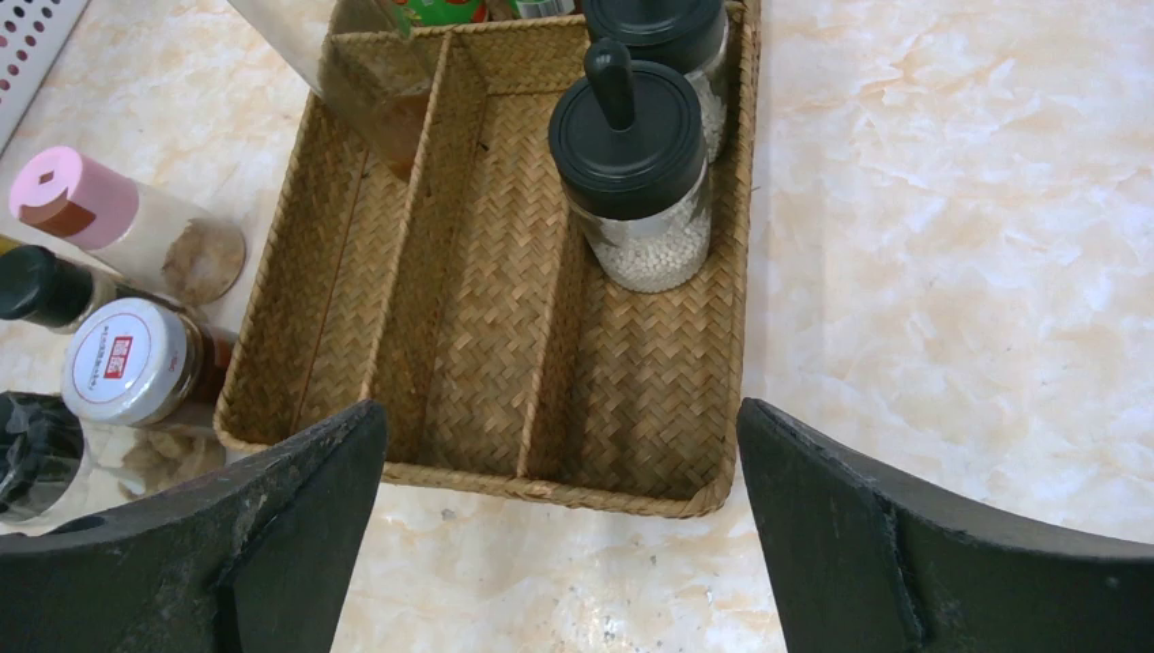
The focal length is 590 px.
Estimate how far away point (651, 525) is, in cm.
29.1
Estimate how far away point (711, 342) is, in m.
0.311
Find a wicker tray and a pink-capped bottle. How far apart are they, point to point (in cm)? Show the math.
Wicker tray: at (438, 306), depth ~ 34.3 cm
Pink-capped bottle: at (162, 241), depth ~ 35.0 cm
Difference across the image ~ 17.3 cm
Depth difference = 35.0 - 34.3 = 0.7 cm
Distance = sqrt(difference across the image**2 + depth difference**2) = sqrt(17.3**2 + 0.7**2) = 17.3 cm
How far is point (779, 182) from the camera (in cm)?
33.0
